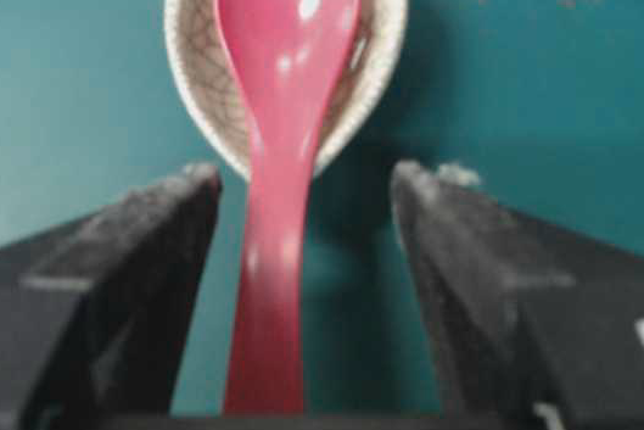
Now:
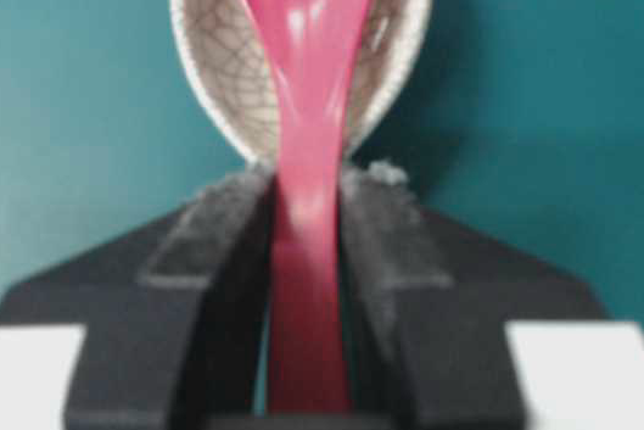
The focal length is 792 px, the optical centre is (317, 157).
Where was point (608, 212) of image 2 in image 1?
[568, 221]
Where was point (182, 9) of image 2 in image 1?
[175, 28]
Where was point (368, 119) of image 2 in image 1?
[344, 131]
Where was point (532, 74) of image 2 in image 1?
[501, 94]
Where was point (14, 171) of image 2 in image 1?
[14, 177]
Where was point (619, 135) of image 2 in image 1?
[580, 151]
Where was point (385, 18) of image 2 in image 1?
[363, 39]
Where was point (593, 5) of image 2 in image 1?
[558, 31]
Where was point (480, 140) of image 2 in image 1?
[451, 154]
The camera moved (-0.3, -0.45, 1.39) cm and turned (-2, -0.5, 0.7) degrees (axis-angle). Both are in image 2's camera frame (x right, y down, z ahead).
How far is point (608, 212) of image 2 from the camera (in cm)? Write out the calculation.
Match in image 1: (568, 221)
Lens distortion: small
Without the rotation = (568, 221) rotated by (2, 0.5, -0.7) degrees = (576, 190)
Shift in x = 576 - 608 = -32 px
Pixels from centre = 576 - 317 = 259 px
Depth = (focal length * move right - pixels from centre * move ahead) / shift = (792 * (-0.3) - 259 * 1.39) / (-32) = (-237.6 - 360.01) / (-32) = -597.61 / (-32) = 18.7 cm
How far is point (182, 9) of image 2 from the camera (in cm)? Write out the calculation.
Match in image 1: (175, 28)
Lens distortion: small
Without the rotation = (175, 28) rotated by (2, 0.5, -0.7) degrees = (180, 1)
Shift in y = 1 - 9 = -8 px, too small to triangulate
Depth ~ 18.2 cm
